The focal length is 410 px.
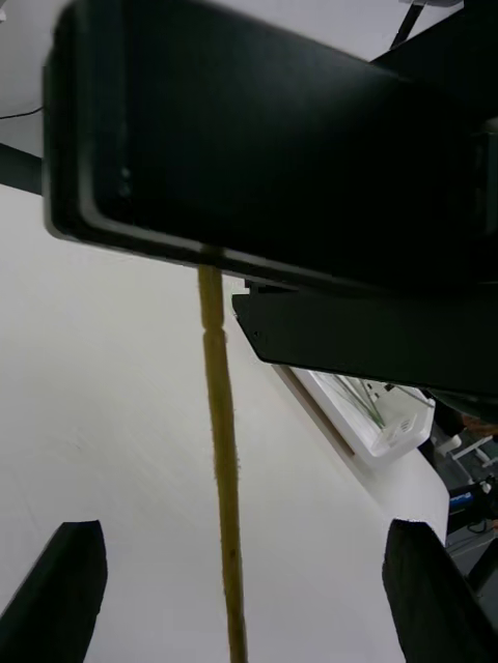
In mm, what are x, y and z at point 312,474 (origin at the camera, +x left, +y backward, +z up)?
(-88, -545, -193)

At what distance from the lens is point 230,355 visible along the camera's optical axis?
60.9 cm

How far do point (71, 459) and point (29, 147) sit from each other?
222.5 centimetres

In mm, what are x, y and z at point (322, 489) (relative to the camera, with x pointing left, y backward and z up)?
(-99, -536, -209)

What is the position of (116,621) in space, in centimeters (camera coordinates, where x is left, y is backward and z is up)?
(8.3, -25.7, -18.5)

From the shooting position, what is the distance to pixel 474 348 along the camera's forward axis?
2.73 inches

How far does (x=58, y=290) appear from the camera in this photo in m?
0.431

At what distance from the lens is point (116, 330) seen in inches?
17.92

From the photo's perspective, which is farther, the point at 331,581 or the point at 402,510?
the point at 402,510

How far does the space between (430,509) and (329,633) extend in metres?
0.469

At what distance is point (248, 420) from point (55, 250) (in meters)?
0.313

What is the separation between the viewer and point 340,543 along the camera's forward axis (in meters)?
0.486

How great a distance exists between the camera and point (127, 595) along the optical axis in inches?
10.70

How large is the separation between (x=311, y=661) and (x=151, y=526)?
18.2 centimetres

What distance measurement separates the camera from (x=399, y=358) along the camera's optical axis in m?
0.081

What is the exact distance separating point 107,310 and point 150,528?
0.821 feet

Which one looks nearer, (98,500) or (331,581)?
(98,500)

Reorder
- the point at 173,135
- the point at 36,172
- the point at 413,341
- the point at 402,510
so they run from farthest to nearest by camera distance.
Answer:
the point at 36,172
the point at 402,510
the point at 413,341
the point at 173,135

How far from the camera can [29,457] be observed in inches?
11.35

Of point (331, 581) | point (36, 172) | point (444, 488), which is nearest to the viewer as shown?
point (331, 581)

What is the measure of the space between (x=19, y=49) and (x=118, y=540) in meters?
2.091

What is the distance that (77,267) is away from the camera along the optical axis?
48.3cm

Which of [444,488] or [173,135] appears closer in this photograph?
[173,135]
